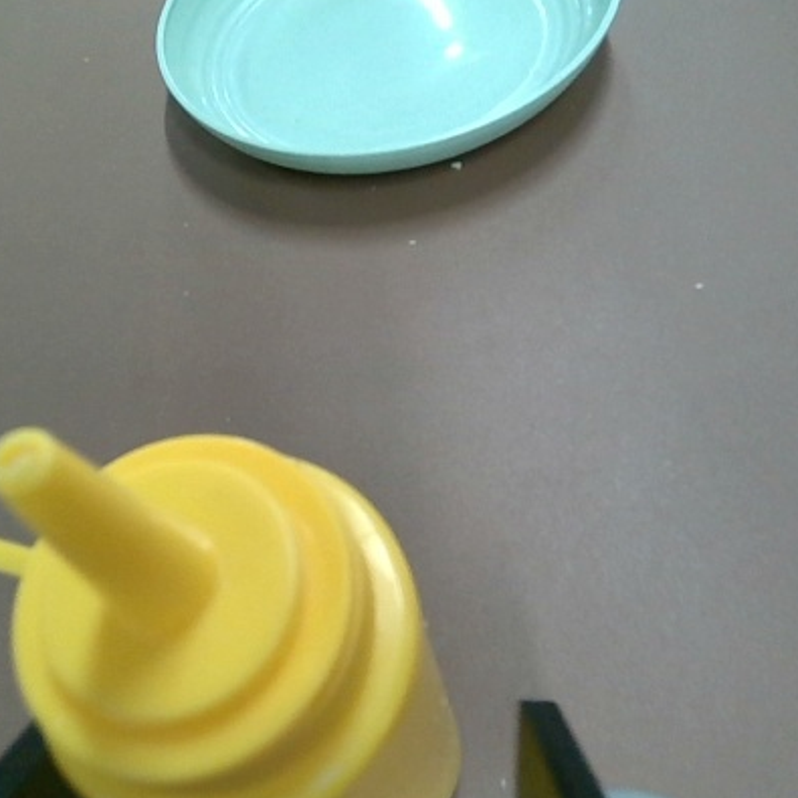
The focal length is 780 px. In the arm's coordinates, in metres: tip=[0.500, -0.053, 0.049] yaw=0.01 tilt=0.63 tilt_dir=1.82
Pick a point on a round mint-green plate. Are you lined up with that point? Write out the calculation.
Round mint-green plate: at (322, 59)
Going straight down, the gripper lands at: (312, 721)
Gap right in the picture ~ -0.012 m
Gap up in the picture ~ 0.288 m
Picture right, in the arm's axes = (cos(yaw), sin(yaw)) = (cos(0.01), sin(0.01)) = (1.000, 0.010)
Picture up, in the arm's axes = (-sin(yaw), cos(yaw)) = (-0.010, 1.000)
Move = gap right * picture right + gap up * picture up = -0.012 * (1.000, 0.010) + 0.288 * (-0.010, 1.000) = (-0.015, 0.288) m
Target = tip + move = (0.500, -0.053) + (-0.015, 0.288) = (0.485, 0.235) m
Length of the move = sqrt((-0.015)**2 + 0.288**2) = 0.288 m
Lined up (within 0.02 m)? 0.288 >= 0.02, so no
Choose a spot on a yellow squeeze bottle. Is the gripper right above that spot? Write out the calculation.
Yellow squeeze bottle: at (227, 665)
Going straight down, the gripper lands at: (312, 721)
Gap right in the picture ~ 0.013 m, ignoring height (the point only appears left of the landing spot because of the viewpoint)
Gap up in the picture ~ -0.008 m, ignoring height (the point only appears above the landing spot because of the viewpoint)
Picture right, in the arm's axes = (cos(yaw), sin(yaw)) = (cos(0.01), sin(0.01)) = (1.000, 0.010)
Picture up, in the arm's axes = (-sin(yaw), cos(yaw)) = (-0.010, 1.000)
Move = gap right * picture right + gap up * picture up = 0.013 * (1.000, 0.010) + (-0.008) * (-0.010, 1.000) = (0.013, -0.008) m
Target = tip + move = (0.500, -0.053) + (0.013, -0.008) = (0.513, -0.061) m
Length of the move = sqrt(0.013**2 + (-0.008)**2) = 0.015 m
Lined up (within 0.02 m)? 0.015 < 0.02, so yes
